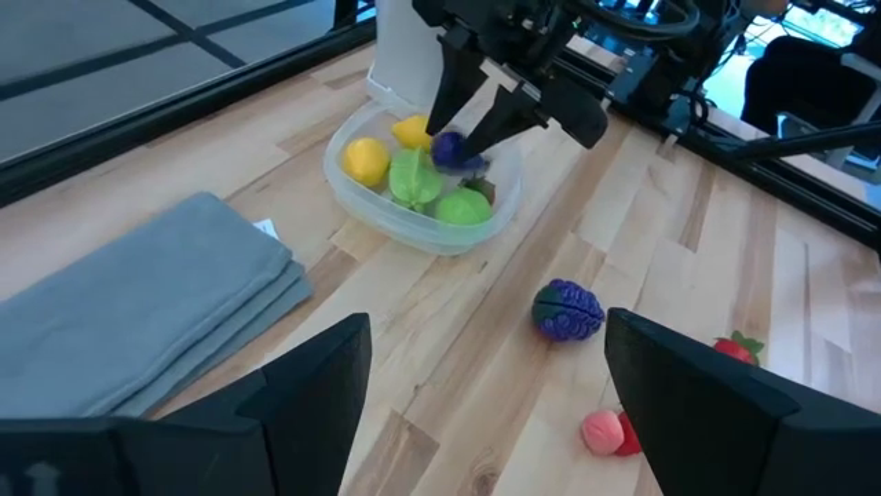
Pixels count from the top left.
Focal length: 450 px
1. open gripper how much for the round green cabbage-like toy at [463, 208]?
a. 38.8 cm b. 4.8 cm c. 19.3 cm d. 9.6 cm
b
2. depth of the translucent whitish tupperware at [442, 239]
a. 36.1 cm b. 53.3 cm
a
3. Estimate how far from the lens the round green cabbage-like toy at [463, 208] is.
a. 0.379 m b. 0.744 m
a
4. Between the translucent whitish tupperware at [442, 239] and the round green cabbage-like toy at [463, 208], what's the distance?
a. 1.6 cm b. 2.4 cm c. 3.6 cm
c
